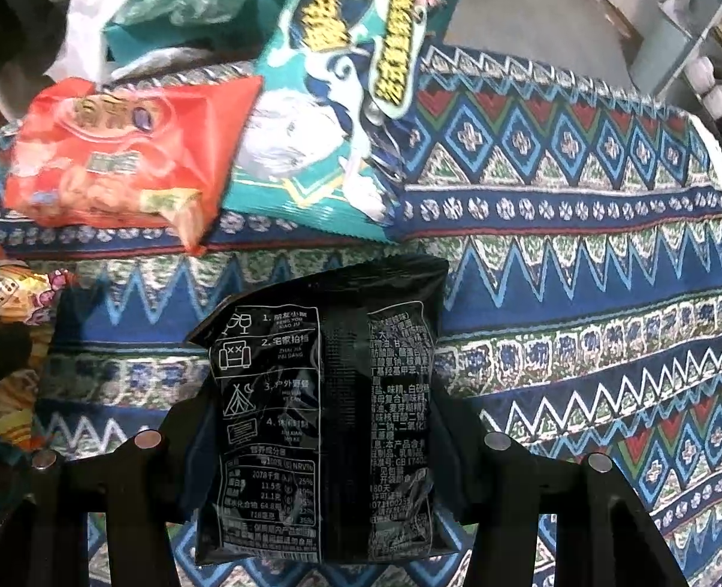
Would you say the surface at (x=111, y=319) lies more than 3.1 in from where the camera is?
yes
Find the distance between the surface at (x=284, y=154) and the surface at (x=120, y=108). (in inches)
Close to 3.6 in.
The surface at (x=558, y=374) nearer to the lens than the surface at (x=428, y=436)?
no
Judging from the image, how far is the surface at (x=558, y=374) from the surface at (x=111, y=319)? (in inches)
roughly 9.0 in
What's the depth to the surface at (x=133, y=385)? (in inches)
Looks like 5.9 in.
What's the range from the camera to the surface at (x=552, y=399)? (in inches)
The camera is 6.5 in from the surface at (x=552, y=399).
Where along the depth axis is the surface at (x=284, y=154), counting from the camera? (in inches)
Looks like 6.4 in.
